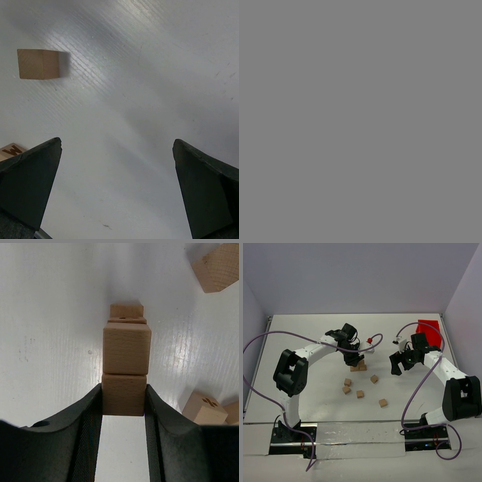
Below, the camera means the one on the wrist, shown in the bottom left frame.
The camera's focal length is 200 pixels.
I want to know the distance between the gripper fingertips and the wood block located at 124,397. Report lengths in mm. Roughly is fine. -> ~18 millimetres.
